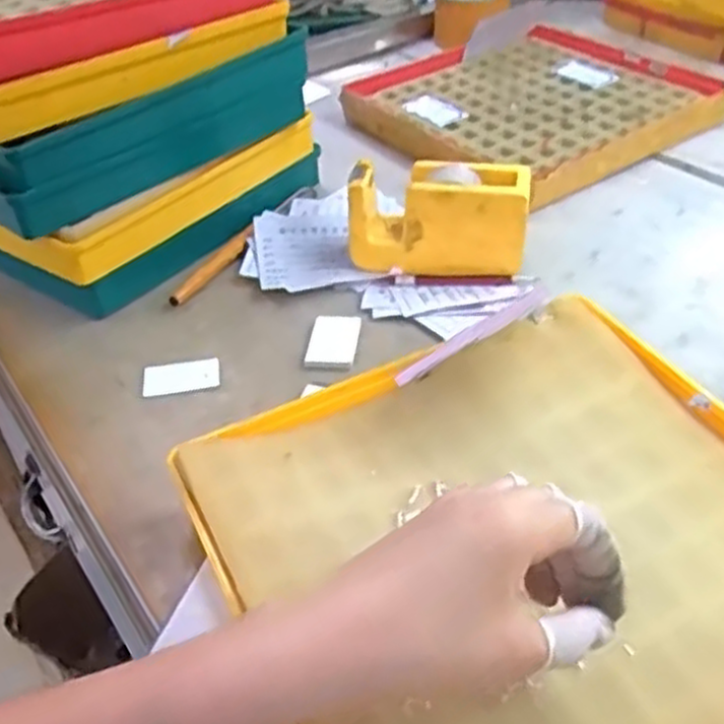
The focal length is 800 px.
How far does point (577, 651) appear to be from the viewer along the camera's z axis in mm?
292

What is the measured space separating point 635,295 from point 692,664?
0.314 meters

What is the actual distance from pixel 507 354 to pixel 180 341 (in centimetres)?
23.2

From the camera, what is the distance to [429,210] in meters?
0.587

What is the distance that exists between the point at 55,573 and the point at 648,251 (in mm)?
730

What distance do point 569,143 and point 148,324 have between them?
417mm

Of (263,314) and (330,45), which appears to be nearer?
(263,314)

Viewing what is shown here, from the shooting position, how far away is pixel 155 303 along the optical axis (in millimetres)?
601

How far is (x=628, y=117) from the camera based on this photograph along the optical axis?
77.4 centimetres

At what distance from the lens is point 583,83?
0.837 metres

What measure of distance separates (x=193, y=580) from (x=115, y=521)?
0.215 ft

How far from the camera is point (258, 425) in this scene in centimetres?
43.8

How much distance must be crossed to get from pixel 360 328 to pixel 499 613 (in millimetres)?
310

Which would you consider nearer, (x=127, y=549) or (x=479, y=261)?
(x=127, y=549)

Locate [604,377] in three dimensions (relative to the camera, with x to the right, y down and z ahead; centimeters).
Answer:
(13.6, 0.9, 45.4)

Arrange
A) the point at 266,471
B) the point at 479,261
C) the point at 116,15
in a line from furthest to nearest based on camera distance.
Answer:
the point at 479,261 > the point at 116,15 > the point at 266,471

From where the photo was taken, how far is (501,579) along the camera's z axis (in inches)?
10.90

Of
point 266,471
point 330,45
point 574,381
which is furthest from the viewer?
point 330,45

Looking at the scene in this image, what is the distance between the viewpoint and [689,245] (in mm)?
640

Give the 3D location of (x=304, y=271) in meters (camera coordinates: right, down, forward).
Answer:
(-0.045, -0.070, 0.625)

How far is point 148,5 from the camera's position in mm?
557

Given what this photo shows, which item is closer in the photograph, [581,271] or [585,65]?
[581,271]

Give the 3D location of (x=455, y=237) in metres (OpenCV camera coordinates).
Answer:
(0.069, -0.092, 0.594)
